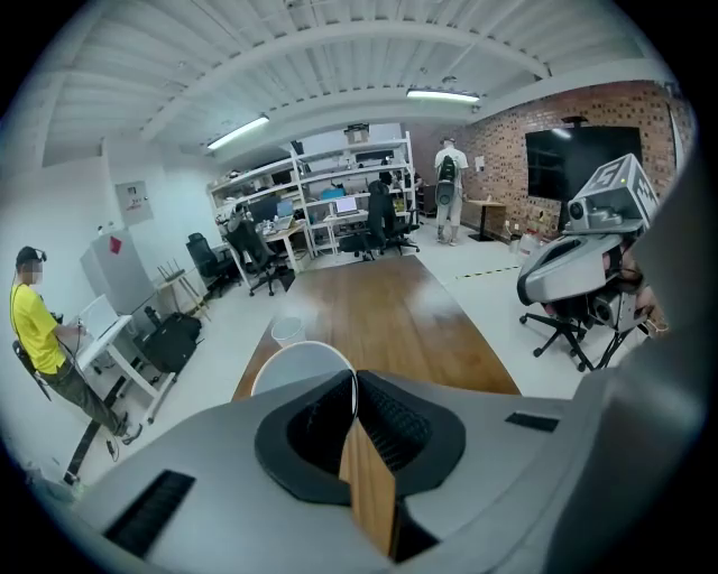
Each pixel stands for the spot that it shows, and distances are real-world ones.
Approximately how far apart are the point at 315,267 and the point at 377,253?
3.576 ft

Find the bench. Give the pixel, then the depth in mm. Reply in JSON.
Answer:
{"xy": [383, 315], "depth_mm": 482}

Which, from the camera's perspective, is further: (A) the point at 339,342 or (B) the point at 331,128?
(B) the point at 331,128

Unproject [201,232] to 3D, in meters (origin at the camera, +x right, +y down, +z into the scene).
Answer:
(-2.842, -0.932, 2.412)

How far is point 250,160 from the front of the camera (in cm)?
327.7

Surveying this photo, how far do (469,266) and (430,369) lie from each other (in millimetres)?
2358

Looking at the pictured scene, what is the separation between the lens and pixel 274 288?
2.379 m

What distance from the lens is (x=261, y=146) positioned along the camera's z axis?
273.9cm

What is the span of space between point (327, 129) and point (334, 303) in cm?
398.1

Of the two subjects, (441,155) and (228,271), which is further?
(228,271)

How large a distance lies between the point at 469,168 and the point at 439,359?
482.6cm

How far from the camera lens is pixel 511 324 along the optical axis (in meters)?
1.163

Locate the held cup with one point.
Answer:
[293,360]

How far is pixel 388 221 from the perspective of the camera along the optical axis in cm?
246.9

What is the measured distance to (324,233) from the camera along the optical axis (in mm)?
3661

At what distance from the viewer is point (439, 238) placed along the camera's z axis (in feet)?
10.088

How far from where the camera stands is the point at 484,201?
2.892m

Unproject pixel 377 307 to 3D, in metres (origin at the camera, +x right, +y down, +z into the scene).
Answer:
(0.066, 0.076, 0.515)

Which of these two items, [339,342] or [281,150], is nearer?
[339,342]
